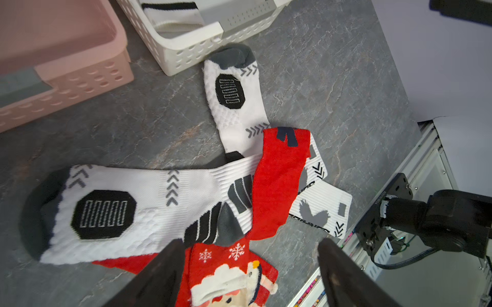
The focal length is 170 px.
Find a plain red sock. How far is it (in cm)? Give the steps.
Location: (286, 142)
Opposite edges: (267, 237), (290, 127)
Apparent span = √((290 − 267)² + (237 − 127)²) = 112 px
Actual span ≈ 15.8 cm
Distance from the camera = focal length × actual span ÷ apparent span = 170 × 15.8 ÷ 112 = 24.0 cm
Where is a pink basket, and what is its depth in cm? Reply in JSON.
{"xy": [67, 40], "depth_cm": 18.9}
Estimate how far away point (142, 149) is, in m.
0.213
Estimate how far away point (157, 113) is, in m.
0.222
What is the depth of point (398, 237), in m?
0.392
